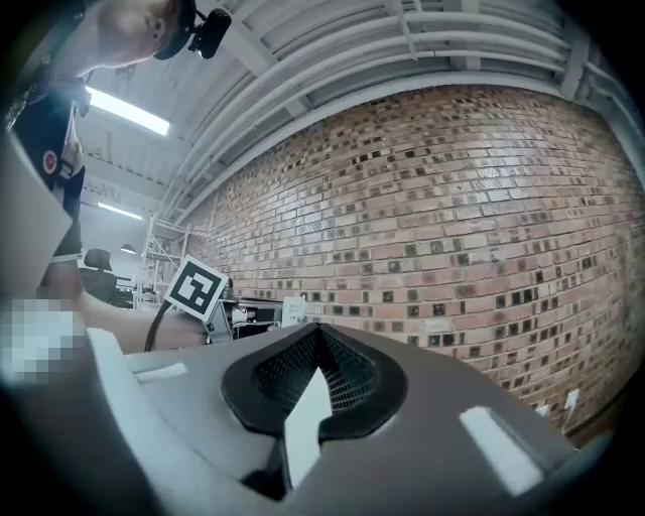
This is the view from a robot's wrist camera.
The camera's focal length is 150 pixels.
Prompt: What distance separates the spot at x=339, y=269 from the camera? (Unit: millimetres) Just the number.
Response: 699

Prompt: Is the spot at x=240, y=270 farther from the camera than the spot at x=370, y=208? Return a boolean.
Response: true

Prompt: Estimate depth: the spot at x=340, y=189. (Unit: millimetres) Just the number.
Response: 784

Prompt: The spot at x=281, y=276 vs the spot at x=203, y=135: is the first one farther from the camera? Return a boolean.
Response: false

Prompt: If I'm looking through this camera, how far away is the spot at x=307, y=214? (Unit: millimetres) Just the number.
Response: 859

